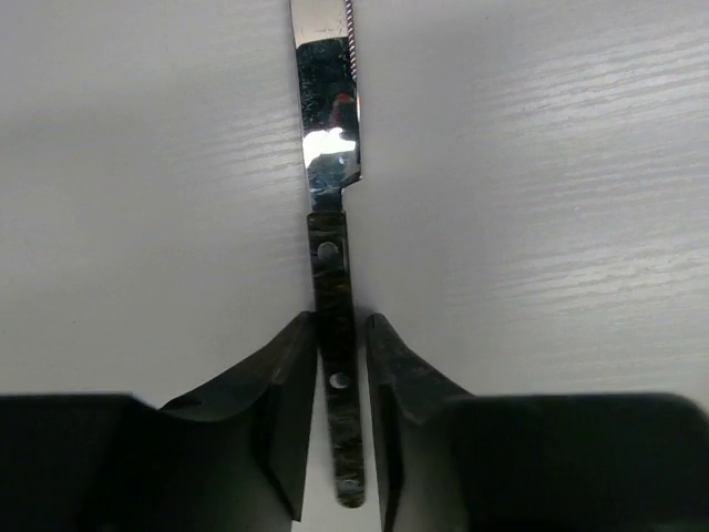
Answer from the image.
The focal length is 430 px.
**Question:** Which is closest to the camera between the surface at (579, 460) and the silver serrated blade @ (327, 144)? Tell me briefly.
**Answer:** The surface at (579, 460) is nearer.

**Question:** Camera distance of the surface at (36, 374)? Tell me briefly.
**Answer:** That's 168mm.

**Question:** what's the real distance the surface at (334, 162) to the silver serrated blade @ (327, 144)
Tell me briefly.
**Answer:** Estimated: 6mm.

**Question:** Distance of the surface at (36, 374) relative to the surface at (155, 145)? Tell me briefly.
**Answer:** ~106mm

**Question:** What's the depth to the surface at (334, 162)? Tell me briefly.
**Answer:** That's 132mm.

